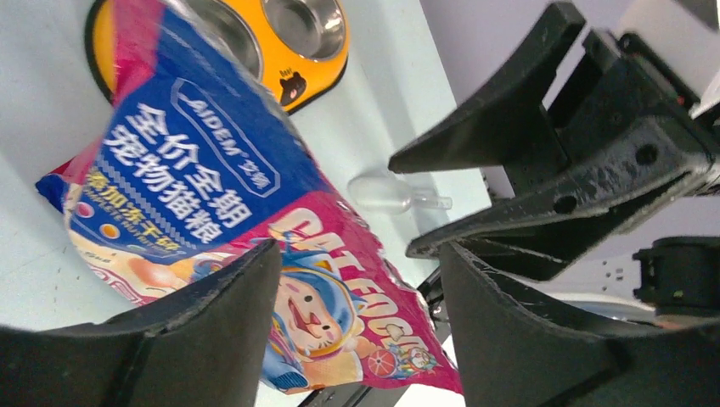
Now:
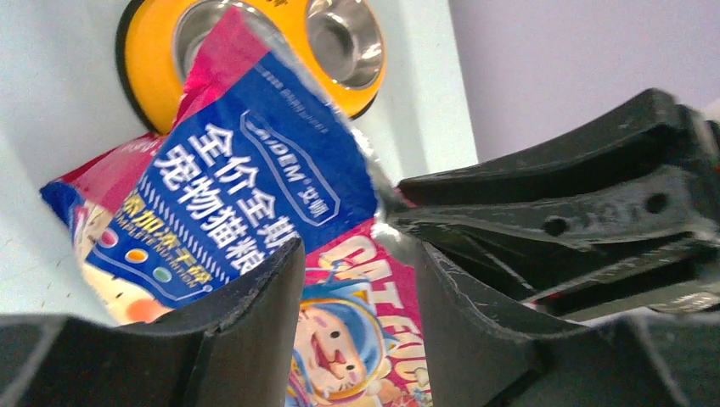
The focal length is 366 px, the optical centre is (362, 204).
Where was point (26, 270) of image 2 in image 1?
[36, 257]
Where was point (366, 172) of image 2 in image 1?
moved
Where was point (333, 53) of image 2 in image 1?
[297, 30]
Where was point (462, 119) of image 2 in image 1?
[440, 78]
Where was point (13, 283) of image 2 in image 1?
[26, 270]
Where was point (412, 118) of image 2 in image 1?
[387, 82]
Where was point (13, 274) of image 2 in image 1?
[24, 262]
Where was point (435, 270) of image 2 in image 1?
on the gripper
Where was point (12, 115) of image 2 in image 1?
out of view
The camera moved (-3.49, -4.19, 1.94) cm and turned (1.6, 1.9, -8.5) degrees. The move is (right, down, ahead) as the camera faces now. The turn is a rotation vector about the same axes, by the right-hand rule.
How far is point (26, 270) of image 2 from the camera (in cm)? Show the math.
Match in image 1: (36, 257)
Lens distortion: small
Without the rotation = (36, 257) rotated by (-1.6, -1.9, 8.5) degrees = (7, 218)
Shift in y = 218 - 270 = -52 px
Pixels from centre = 218 - 204 = 14 px
Depth = (focal length · move down - pixels from centre · move ahead) / shift = (366 · (-4.19) - 14 · 1.94) / (-52) = (-1533.54 - 27.16) / (-52) = -1560.7 / (-52) = 30.0 cm
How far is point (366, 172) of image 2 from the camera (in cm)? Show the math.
Match in image 1: it moved, so can't triangulate
Depth by eye ≈ 17.4 cm
